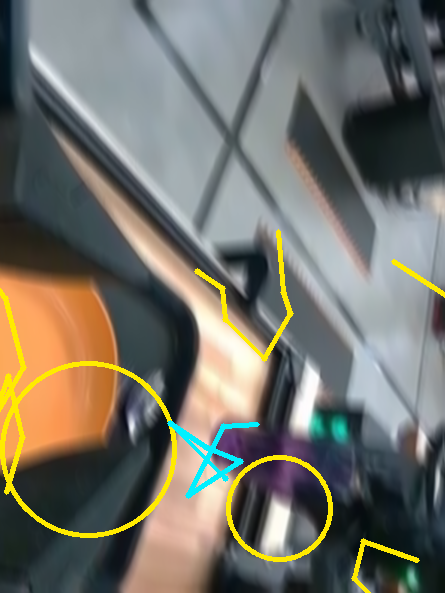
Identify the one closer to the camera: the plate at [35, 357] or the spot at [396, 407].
The plate at [35, 357]

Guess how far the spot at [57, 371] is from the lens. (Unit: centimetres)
Roughly 45 cm

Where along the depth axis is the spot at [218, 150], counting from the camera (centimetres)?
Roughly 220 cm

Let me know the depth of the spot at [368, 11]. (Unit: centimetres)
Roughly 319 cm

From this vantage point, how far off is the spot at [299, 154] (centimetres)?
Roughly 289 cm

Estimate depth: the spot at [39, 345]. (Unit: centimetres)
Roughly 43 cm

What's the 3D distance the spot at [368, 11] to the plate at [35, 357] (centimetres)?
Roughly 351 cm

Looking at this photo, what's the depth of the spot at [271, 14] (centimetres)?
Roughly 265 cm

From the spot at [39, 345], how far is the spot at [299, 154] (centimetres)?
Roughly 267 cm

